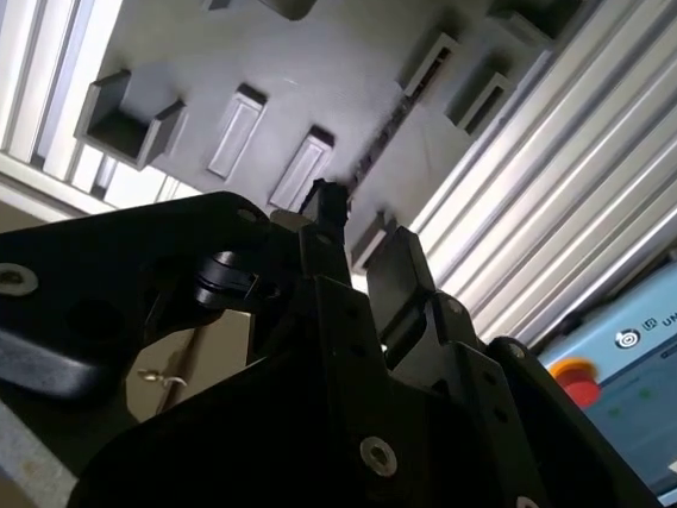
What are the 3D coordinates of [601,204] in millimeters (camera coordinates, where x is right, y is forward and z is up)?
(177, 313, 34)

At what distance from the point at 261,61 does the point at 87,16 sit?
0.099 metres

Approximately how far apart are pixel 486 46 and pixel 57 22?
0.785 feet

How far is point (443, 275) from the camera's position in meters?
0.345

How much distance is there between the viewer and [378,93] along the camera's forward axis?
10.73 inches

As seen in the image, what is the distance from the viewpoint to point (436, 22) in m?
0.253

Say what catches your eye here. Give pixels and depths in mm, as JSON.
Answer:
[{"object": "ram", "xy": [382, 133], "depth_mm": 284}, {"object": "holder plate", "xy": [324, 63], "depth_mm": 265}]

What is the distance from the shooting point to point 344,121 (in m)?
0.281

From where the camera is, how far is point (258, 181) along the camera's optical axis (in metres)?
0.300

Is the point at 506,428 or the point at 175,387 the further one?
the point at 175,387

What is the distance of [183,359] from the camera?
1.737 ft

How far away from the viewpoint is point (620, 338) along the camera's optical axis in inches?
12.95

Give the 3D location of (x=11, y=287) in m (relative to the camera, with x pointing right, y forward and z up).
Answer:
(-0.045, 0.065, -0.005)

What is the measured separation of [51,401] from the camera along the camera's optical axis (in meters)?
0.063

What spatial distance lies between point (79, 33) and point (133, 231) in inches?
9.47

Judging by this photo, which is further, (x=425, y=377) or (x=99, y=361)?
(x=425, y=377)

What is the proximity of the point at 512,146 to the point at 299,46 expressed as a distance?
14.4 centimetres

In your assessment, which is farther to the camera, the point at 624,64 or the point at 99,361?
the point at 624,64
